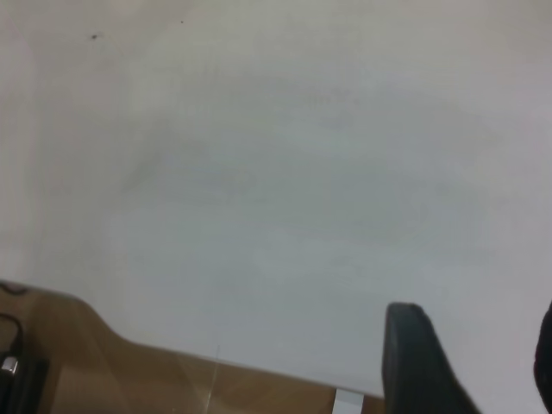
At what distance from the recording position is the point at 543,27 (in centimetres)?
51.3

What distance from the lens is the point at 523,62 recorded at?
49.9 centimetres

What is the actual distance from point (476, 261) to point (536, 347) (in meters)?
0.077

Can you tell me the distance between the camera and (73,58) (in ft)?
1.654

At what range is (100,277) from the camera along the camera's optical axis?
42.9 centimetres

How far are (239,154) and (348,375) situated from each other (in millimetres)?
207

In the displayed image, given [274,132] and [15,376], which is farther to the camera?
[15,376]

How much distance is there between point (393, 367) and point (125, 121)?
1.380 feet

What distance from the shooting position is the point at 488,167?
18.11 inches

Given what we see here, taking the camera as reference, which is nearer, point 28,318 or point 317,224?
point 317,224

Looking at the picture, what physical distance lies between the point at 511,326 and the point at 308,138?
0.743ft

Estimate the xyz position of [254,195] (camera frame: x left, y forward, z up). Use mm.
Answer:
(14, 453, 14)

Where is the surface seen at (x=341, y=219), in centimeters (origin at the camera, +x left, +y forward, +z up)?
(-6.0, 44.4, -0.7)

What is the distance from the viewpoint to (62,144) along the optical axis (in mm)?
472

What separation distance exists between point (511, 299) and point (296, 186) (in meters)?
0.195

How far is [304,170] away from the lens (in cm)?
46.1

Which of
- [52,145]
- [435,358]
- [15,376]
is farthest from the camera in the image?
[15,376]

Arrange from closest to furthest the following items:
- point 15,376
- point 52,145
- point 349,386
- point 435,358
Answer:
point 435,358 → point 349,386 → point 52,145 → point 15,376

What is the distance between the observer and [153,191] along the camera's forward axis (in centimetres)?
45.6

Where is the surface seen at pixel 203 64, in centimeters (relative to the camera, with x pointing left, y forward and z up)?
(6.5, 50.1, 14.0)

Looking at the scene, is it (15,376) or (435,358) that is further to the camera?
(15,376)

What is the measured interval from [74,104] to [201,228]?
171mm

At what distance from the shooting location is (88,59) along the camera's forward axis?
504 millimetres
